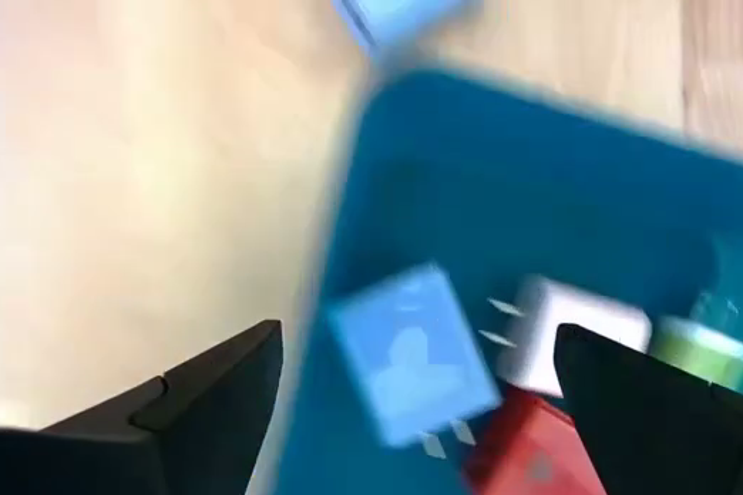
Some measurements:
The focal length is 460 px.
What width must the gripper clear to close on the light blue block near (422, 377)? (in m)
My estimate is 0.045 meters.
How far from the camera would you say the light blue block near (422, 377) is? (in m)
Around 0.168 meters.
